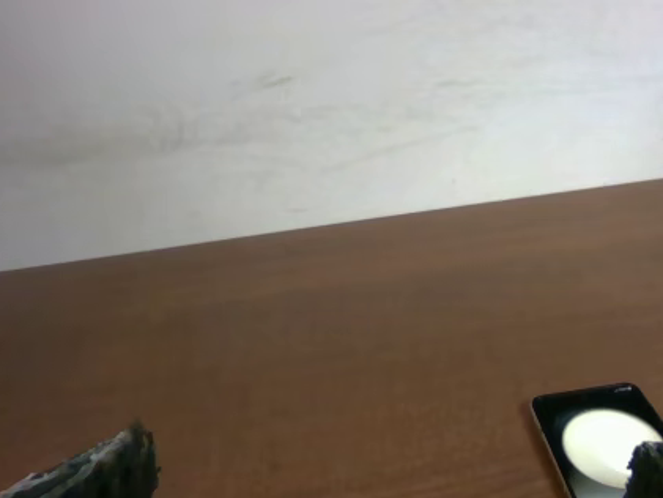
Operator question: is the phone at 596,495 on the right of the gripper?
Yep.

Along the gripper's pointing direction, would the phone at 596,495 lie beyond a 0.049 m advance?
Yep.

